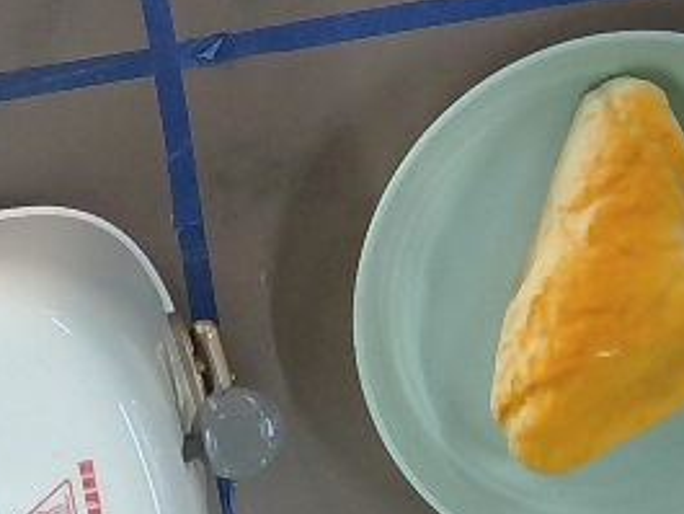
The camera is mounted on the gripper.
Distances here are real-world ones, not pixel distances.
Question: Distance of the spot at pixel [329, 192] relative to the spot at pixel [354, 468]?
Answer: 0.108 m.

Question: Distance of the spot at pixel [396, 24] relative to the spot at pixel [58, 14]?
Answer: 0.123 m.

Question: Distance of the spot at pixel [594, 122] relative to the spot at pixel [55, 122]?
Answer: 0.192 m.

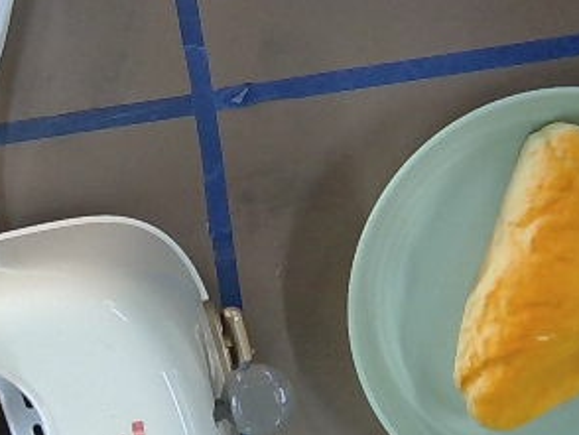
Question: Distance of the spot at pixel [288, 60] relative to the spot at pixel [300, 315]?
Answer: 0.123 m.

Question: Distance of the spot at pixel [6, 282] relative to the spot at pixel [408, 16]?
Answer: 0.237 m.

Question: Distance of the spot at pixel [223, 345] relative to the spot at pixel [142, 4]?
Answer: 0.163 m.

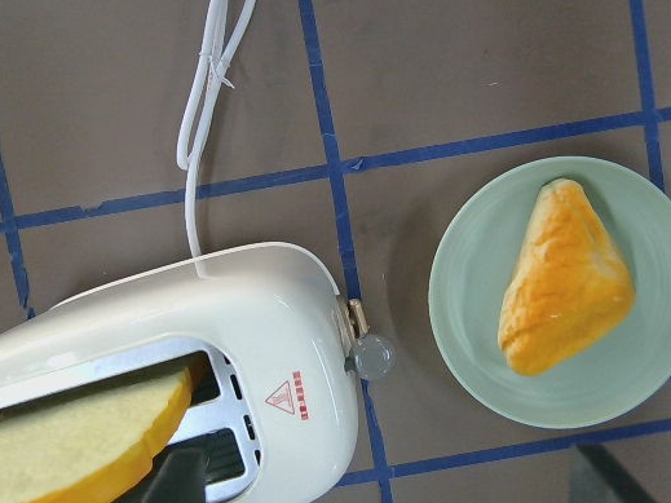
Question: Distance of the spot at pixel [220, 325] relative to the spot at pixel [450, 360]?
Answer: 0.203 m.

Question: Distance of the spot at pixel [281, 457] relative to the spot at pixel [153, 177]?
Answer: 0.237 m.

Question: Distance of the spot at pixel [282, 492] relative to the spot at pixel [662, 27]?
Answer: 0.411 m.

